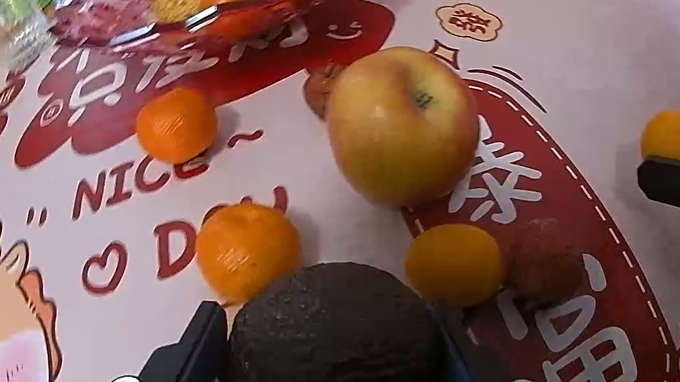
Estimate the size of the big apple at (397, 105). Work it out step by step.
True size ~ 6.3 cm
Opposite edges: (384, 50), (422, 203)
Size in the image = sqrt((422 - 384)**2 + (203 - 50)**2) = 158 px
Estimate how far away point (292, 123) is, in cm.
22.0
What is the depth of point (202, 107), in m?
0.196
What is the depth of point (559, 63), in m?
0.222
